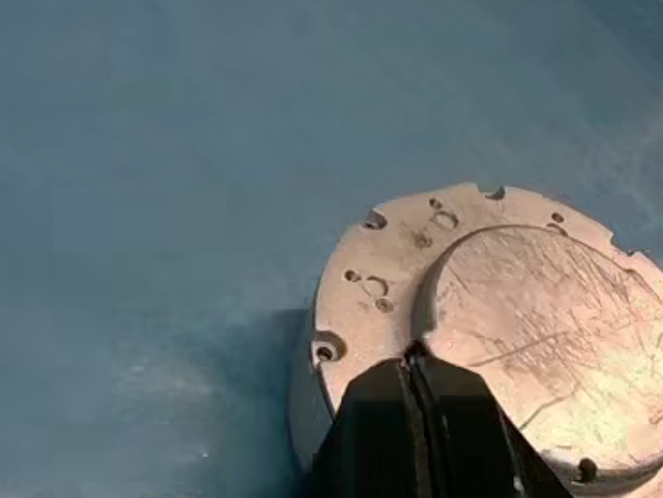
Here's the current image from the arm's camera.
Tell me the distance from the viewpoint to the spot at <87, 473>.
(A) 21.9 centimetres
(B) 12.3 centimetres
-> (B)
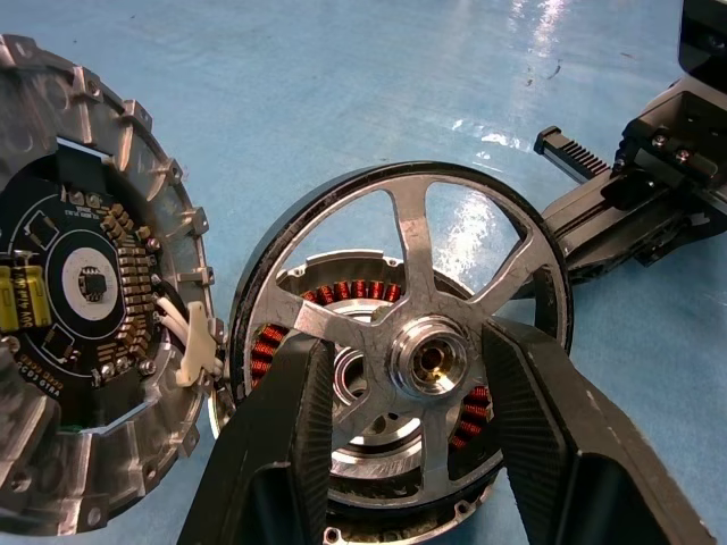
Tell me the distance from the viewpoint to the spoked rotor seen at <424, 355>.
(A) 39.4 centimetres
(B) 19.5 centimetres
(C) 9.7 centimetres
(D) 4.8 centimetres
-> (C)
